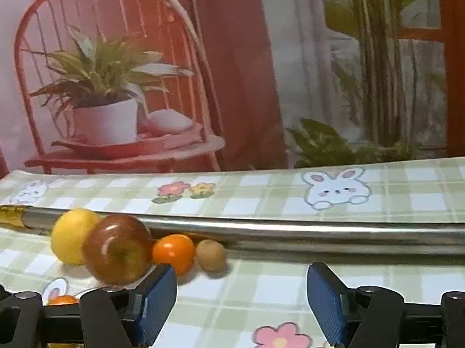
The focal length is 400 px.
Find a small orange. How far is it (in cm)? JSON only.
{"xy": [174, 251], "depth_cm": 33.7}
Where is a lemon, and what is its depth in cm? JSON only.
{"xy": [71, 229], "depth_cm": 35.7}
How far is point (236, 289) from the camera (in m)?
0.319
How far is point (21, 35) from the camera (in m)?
0.668
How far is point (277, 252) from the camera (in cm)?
34.5
